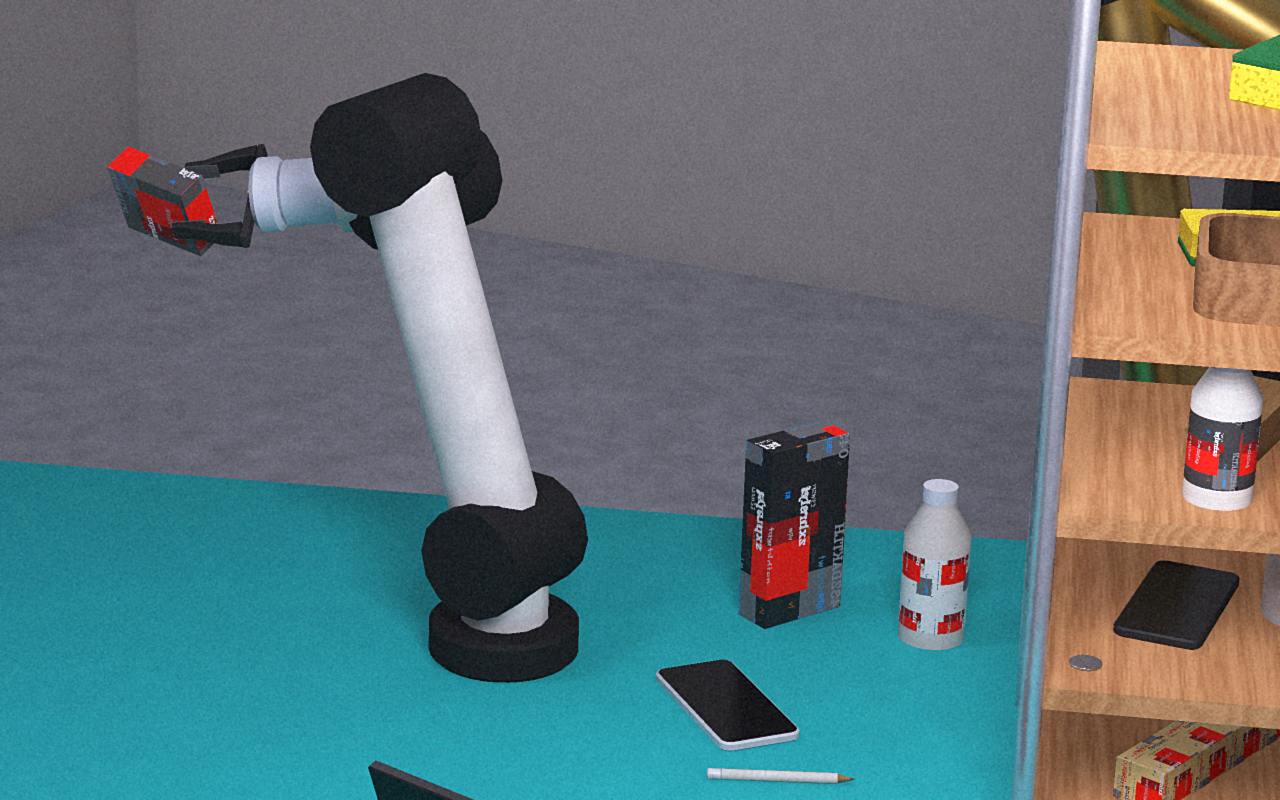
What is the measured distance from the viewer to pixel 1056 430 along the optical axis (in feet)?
7.57

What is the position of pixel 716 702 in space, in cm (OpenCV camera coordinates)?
(6.4, 25.1, 268.4)

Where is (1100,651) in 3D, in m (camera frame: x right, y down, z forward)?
(0.349, 0.191, 2.451)

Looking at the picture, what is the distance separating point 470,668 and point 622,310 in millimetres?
2842

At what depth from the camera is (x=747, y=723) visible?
2650mm

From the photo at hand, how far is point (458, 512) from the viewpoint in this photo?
8.837ft

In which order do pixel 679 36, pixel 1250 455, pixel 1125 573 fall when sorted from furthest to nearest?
pixel 679 36 → pixel 1125 573 → pixel 1250 455

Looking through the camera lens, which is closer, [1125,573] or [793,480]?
[1125,573]

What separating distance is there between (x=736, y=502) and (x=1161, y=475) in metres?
2.36

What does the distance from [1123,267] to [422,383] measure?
2.013 feet

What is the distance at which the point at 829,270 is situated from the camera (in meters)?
5.67

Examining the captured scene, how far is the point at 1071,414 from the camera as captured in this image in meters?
2.53

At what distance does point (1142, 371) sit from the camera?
2.70 metres

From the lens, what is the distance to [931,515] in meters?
2.78

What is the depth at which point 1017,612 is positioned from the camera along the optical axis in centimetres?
289.0

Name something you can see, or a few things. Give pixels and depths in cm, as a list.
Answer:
- bottle (935, 571): 278.5 cm

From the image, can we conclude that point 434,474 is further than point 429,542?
Yes

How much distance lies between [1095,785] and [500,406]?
1.911 feet
